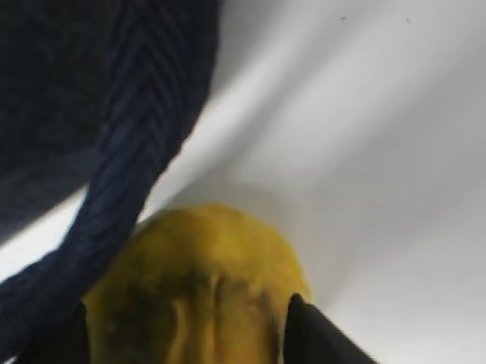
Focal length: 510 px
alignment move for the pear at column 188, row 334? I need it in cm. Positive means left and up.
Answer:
-0.1, 0.7
